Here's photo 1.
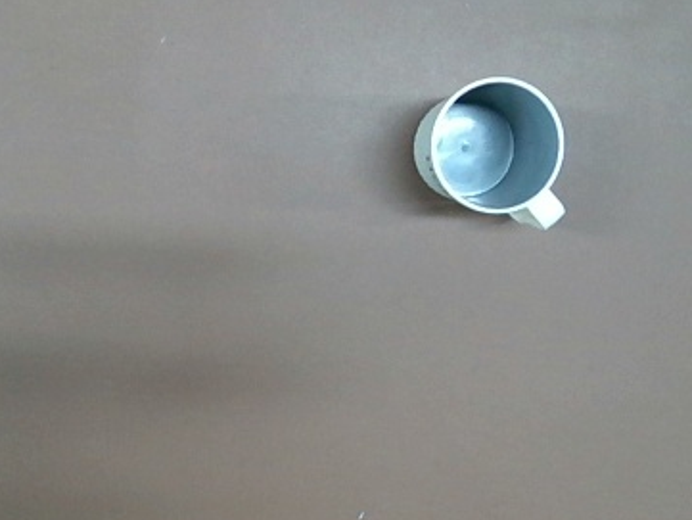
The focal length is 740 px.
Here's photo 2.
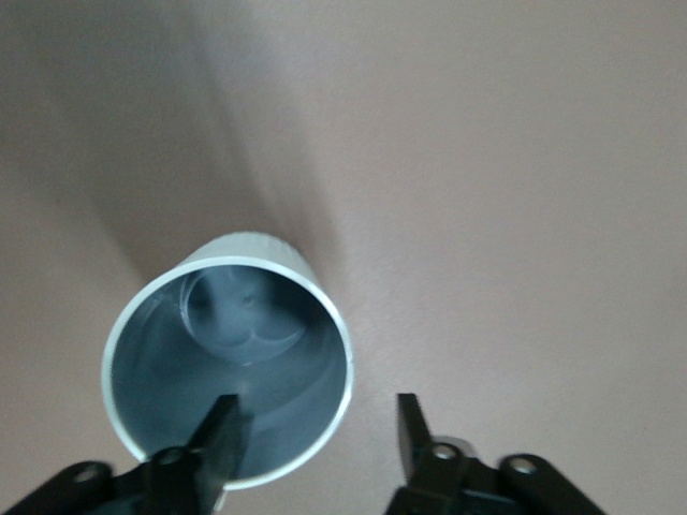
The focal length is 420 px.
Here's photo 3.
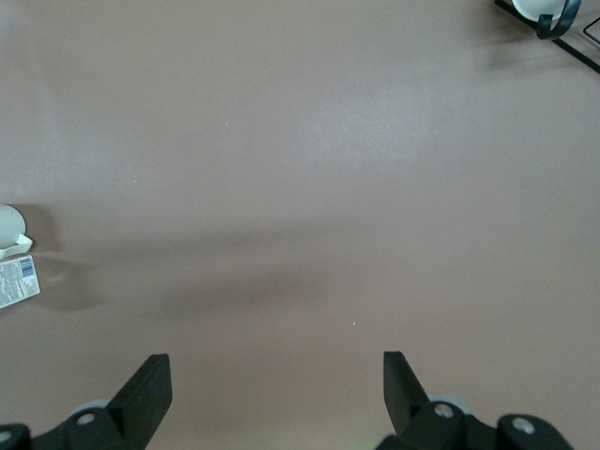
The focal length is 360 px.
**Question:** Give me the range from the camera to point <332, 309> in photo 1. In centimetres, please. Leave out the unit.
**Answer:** 56.7

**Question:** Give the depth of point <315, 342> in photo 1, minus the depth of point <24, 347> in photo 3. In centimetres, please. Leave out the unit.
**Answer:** -9.7

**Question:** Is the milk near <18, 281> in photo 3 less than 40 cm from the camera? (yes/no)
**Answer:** No

